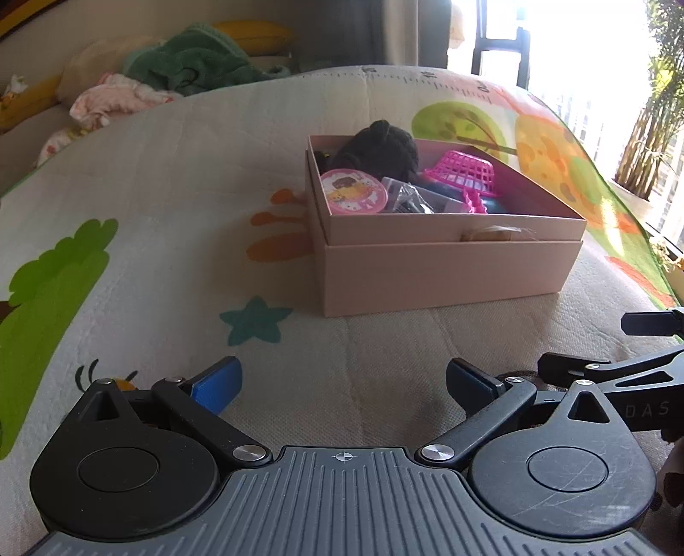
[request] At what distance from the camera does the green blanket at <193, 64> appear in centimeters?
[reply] From the lens, the green blanket at <193, 64> is about 65.7cm away.
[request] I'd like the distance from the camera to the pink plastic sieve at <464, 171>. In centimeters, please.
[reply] The distance from the camera to the pink plastic sieve at <464, 171> is 27.6cm.
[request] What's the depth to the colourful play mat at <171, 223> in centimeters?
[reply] The z-distance from the camera to the colourful play mat at <171, 223> is 29.4cm.
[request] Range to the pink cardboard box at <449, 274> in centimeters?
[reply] From where the picture was taken, the pink cardboard box at <449, 274> is about 19.2cm away.
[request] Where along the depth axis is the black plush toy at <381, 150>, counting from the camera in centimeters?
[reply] The depth of the black plush toy at <381, 150> is 26.6cm.
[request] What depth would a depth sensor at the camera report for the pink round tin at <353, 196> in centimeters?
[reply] The picture puts the pink round tin at <353, 196> at a depth of 23.8cm.
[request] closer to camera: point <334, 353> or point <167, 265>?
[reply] Of the two, point <334, 353> and point <167, 265>, the one nearest the camera is point <334, 353>.
